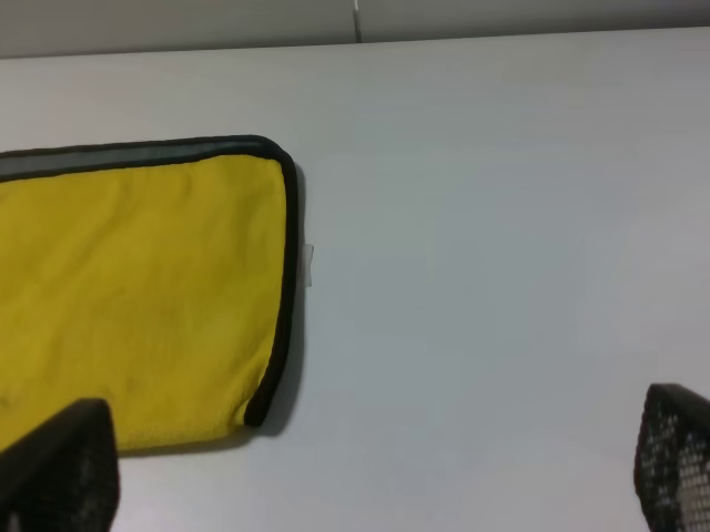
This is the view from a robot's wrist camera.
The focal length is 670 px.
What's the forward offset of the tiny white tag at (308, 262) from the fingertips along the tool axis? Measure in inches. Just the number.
13.9
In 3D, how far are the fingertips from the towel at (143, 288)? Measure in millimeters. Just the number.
377
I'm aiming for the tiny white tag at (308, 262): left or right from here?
left
